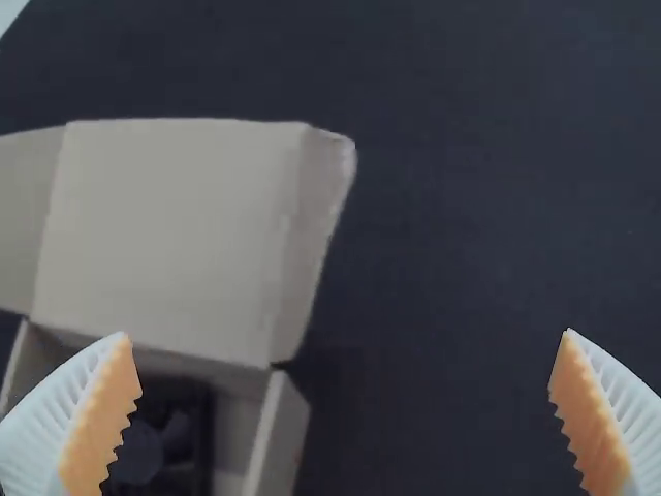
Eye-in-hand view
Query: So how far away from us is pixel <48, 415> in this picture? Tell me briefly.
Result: I'd say 9.8 cm.
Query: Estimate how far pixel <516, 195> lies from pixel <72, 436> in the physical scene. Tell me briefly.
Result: The distance is about 38.3 cm.
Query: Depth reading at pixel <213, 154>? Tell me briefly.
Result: About 30.0 cm.
